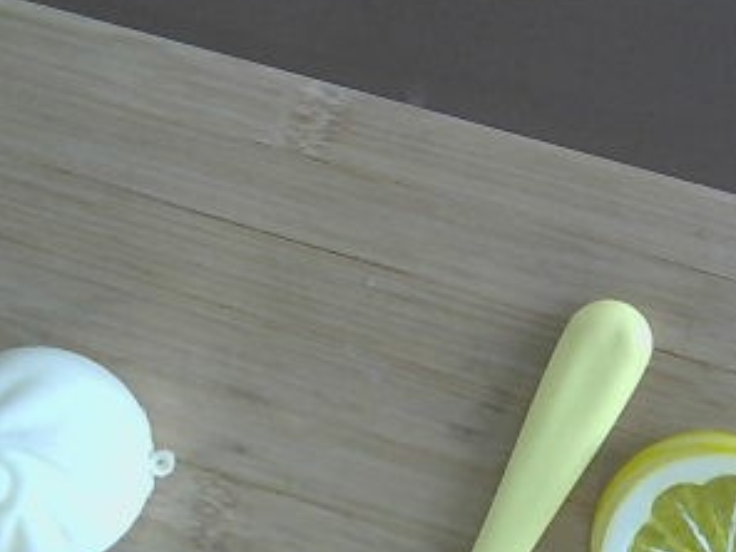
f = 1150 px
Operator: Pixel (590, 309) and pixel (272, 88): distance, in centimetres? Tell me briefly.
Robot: The distance separating pixel (590, 309) and pixel (272, 88) is roughly 10.2 cm.
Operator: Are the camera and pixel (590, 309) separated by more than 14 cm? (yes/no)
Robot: Yes
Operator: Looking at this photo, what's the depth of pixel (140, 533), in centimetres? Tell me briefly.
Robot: From the viewpoint of this photo, pixel (140, 533) is 32.9 cm away.
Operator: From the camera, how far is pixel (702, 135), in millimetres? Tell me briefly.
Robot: Pixel (702, 135) sits 292 mm from the camera.
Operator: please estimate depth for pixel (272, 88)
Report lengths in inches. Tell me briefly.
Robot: Pixel (272, 88) sits 12.1 in from the camera.
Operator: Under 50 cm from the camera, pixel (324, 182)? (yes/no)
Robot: Yes
